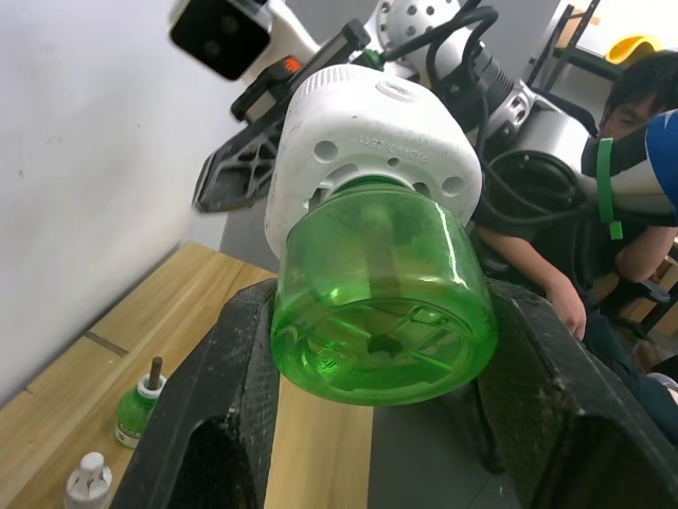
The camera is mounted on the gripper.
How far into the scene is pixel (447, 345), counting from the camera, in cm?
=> It's about 8 centimeters away.
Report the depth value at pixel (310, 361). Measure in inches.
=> About 3 inches from the camera.
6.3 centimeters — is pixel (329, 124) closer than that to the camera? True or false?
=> False
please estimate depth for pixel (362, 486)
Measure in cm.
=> Roughly 35 centimeters from the viewpoint.
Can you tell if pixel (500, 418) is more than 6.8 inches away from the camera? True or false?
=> False
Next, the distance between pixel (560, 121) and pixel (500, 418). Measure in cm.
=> Around 28 centimeters, point to point.
